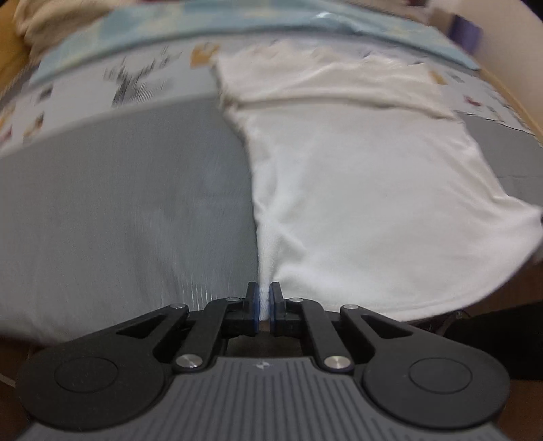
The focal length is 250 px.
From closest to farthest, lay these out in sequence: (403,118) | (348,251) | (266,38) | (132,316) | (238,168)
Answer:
(132,316) → (348,251) → (238,168) → (403,118) → (266,38)

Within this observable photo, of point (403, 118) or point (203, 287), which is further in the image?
point (403, 118)

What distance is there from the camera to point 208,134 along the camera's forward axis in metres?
0.317

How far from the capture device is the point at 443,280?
0.762ft

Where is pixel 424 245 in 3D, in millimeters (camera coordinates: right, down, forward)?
(182, 20, 251)

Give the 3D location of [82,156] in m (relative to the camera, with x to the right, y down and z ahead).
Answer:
(-0.276, -0.108, 0.293)

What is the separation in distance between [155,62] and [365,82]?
0.445 m

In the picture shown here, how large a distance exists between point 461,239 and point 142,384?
13.97 inches

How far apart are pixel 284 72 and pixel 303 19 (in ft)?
1.387

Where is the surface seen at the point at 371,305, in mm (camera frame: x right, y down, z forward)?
(99, 73, 218)

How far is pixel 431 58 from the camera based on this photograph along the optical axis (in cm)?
62.2

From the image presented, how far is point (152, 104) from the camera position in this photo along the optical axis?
1.156 feet

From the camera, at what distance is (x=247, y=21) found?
1.824ft

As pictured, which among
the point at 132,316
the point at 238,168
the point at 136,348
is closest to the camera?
the point at 136,348

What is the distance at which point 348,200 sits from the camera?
273 mm

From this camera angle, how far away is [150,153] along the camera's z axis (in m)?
0.297

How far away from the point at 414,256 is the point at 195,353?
25.8 centimetres

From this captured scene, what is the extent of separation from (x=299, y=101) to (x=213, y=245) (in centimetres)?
27.0

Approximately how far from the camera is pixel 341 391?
0.049 m

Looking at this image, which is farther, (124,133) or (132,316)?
(124,133)

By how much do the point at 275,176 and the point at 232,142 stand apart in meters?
0.080

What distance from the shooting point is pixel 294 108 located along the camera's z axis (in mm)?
352

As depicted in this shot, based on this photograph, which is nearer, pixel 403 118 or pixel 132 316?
pixel 132 316
